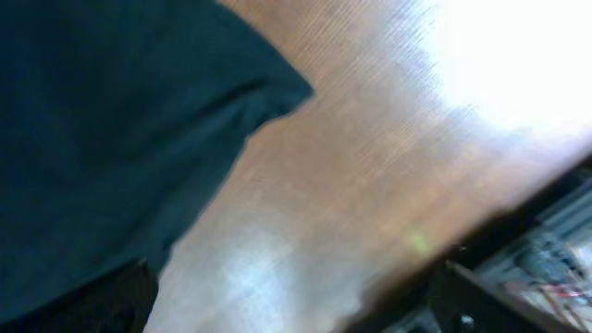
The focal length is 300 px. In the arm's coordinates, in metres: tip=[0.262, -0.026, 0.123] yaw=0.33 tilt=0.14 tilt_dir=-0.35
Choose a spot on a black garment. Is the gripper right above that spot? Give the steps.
Black garment: at (144, 81)
Where the gripper would land: (273, 122)
Gap right in the picture ~ -0.079 m
Gap up in the picture ~ 0.030 m
Picture right, in the arm's axes = (cos(yaw), sin(yaw)) = (cos(0.33), sin(0.33)) = (0.946, 0.324)
Picture up, in the arm's axes = (-sin(yaw), cos(yaw)) = (-0.324, 0.946)
Move = gap right * picture right + gap up * picture up = -0.079 * (0.946, 0.324) + 0.030 * (-0.324, 0.946) = (-0.084, 0.003) m
Target = tip + move = (0.262, -0.026) + (-0.084, 0.003) = (0.178, -0.023) m
Distance to move = sqrt((-0.084)**2 + 0.003**2) = 0.084 m
Lined up (within 0.02 m)? 0.084 >= 0.02, so no
